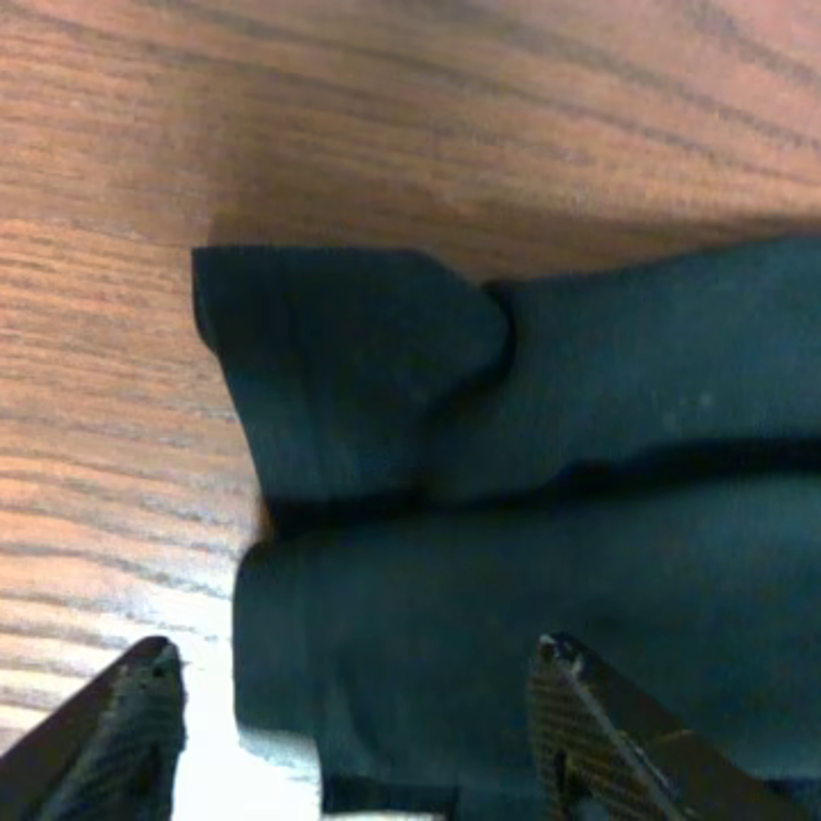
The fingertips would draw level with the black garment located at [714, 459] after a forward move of 10.9 centimetres.
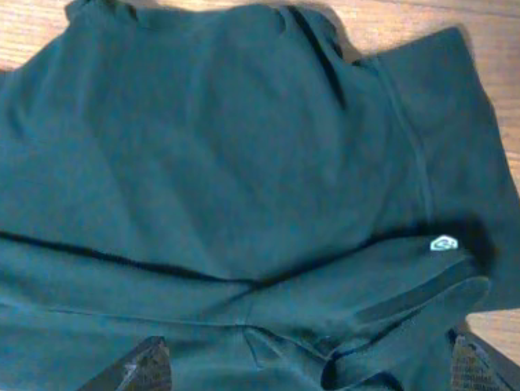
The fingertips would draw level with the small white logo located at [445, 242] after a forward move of 19.0 centimetres.
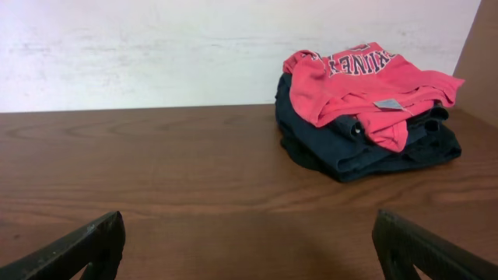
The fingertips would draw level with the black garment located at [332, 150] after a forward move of 23.8 centimetres.
